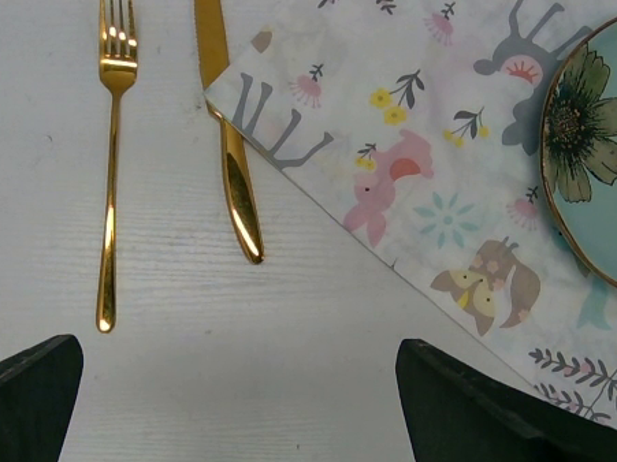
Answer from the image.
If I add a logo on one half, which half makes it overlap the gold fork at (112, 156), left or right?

left

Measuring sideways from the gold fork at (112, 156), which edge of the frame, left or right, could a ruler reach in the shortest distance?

left

